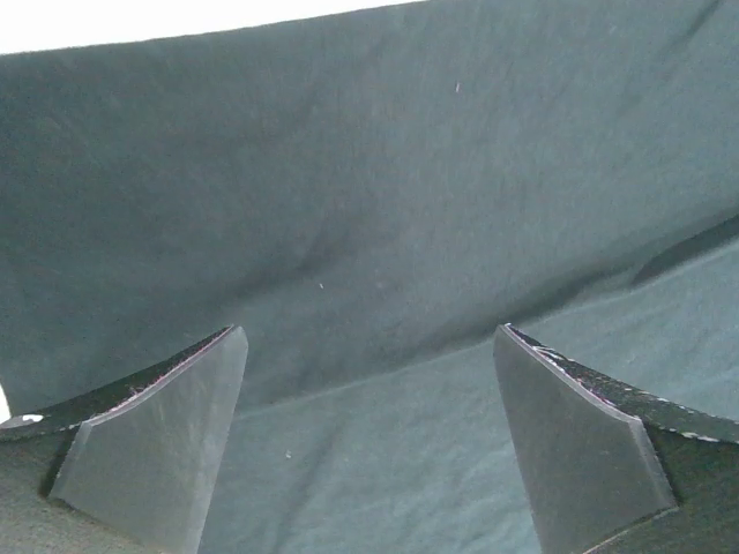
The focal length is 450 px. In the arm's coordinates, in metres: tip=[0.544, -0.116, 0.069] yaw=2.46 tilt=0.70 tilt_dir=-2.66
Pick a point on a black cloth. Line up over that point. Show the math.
Black cloth: pixel (370, 335)
Where the gripper would land: (334, 299)
Gap right in the picture ≈ 0.016 m
Gap up in the picture ≈ -0.018 m
Picture right, in the arm's axes = (cos(yaw), sin(yaw)) = (cos(2.46), sin(2.46)) = (-0.777, 0.630)
Picture up, in the arm's axes = (-sin(yaw), cos(yaw)) = (-0.630, -0.777)
Move = gap right * picture right + gap up * picture up = 0.016 * (-0.777, 0.630) + (-0.018) * (-0.630, -0.777) = (-0.001, 0.024) m
Target = tip + move = (0.544, -0.116) + (-0.001, 0.024) = (0.543, -0.092) m
Distance to move = sqrt((-0.001)^2 + 0.024^2) = 0.024 m
Already lined up (within 0.02 m)? 0.024 >= 0.02, so no
